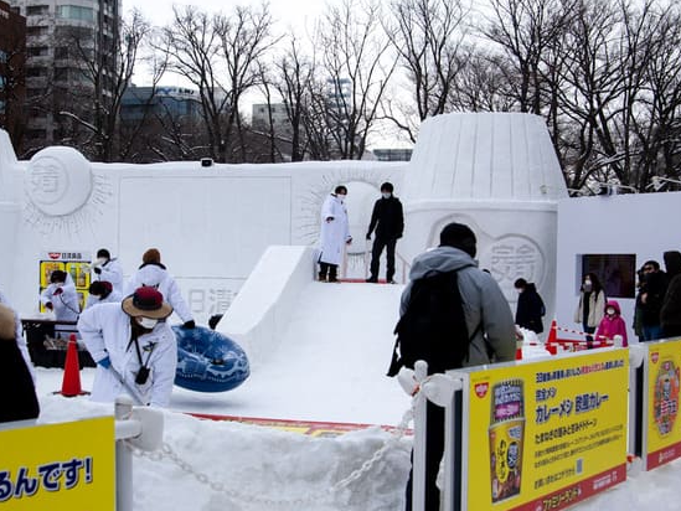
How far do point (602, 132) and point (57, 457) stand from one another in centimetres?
2836

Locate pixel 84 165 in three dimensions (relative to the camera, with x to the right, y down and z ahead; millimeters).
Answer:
(-5383, -1890, 19412)

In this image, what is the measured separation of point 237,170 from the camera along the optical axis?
18.8 m

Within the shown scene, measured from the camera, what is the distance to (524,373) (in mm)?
4642

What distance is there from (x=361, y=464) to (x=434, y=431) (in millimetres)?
1188

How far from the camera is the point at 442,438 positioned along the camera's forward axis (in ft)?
14.9

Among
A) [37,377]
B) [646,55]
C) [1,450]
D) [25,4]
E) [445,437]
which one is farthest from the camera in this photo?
[25,4]

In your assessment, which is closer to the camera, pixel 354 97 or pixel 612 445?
pixel 612 445

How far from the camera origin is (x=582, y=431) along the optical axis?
17.2 ft

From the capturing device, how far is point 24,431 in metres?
2.55

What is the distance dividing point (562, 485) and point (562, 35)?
1012 inches

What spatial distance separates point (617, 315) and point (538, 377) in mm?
9064

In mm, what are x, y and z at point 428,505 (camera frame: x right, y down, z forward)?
(432, 1227, 4532)

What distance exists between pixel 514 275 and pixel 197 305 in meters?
6.42

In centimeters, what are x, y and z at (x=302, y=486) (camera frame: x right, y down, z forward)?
(-23, 137, 544)

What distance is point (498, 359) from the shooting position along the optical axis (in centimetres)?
485

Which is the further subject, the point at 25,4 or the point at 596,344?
the point at 25,4

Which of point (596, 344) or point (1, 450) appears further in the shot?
point (596, 344)

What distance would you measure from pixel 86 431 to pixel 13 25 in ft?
203

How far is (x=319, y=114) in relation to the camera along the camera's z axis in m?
35.7

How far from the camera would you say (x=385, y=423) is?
370 inches

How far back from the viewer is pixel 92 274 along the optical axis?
61.1 feet

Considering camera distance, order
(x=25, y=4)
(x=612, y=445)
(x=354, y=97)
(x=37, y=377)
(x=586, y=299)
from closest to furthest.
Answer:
(x=612, y=445) < (x=37, y=377) < (x=586, y=299) < (x=354, y=97) < (x=25, y=4)
